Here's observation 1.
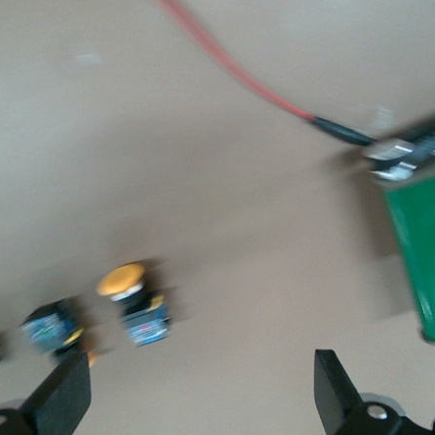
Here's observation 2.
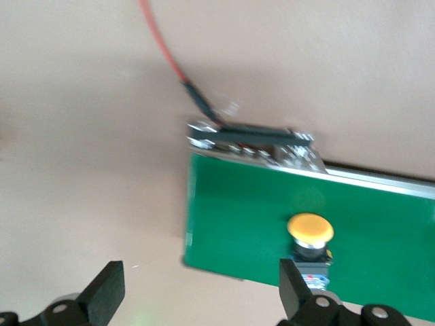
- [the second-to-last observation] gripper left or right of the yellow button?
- right
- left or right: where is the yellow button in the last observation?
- right
